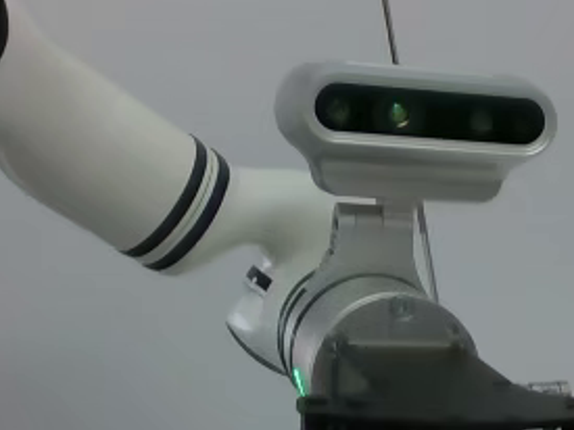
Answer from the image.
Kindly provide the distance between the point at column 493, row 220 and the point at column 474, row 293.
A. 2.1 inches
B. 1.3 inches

A.

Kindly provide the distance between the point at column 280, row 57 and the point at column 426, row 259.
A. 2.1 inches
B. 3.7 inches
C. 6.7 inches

C.

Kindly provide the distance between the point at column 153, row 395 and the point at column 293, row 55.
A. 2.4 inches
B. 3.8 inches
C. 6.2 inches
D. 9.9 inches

D.

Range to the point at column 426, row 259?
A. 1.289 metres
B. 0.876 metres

B.

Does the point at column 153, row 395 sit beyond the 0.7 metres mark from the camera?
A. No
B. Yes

B.

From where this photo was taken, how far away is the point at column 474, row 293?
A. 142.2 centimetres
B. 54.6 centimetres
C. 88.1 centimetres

C.

